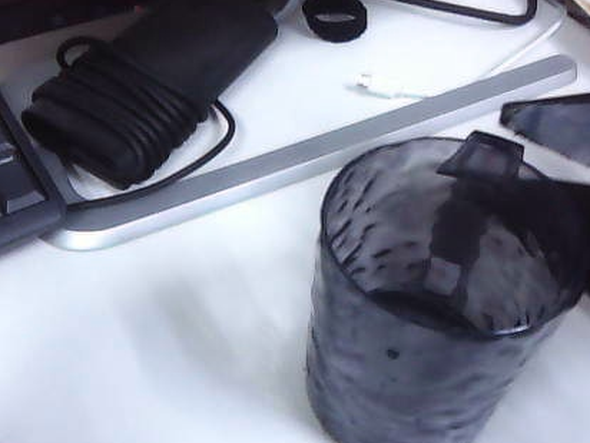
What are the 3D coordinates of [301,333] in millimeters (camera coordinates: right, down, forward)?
(3, 49, 281)

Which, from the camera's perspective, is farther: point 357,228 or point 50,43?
point 50,43

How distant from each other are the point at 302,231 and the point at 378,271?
9.1 centimetres

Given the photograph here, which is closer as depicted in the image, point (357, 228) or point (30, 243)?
point (357, 228)

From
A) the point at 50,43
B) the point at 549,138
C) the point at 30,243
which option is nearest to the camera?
the point at 549,138

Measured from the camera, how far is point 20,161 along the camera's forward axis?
29.9cm

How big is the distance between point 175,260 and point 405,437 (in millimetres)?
139

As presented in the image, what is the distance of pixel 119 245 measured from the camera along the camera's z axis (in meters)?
0.308

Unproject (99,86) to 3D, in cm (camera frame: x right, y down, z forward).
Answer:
(-9.8, -6.7, 32.9)

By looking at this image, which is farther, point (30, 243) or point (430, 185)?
point (30, 243)

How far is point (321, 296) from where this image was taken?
0.637 ft

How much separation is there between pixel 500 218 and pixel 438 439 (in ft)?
0.257

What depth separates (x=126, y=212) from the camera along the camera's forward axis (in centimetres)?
31.1

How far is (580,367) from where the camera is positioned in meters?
0.280

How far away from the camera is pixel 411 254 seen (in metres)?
0.233

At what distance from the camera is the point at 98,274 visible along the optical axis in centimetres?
29.5

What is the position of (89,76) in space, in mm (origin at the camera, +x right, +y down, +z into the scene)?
(-104, -73, 331)

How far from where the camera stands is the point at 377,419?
21.3 centimetres

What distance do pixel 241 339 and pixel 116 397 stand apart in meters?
0.057

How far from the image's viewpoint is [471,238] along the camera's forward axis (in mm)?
233

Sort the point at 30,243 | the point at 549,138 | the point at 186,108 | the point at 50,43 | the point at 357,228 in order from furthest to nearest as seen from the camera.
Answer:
the point at 50,43 > the point at 186,108 > the point at 30,243 > the point at 549,138 > the point at 357,228

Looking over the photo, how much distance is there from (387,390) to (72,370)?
0.137m

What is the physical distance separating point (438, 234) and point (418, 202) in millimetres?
16
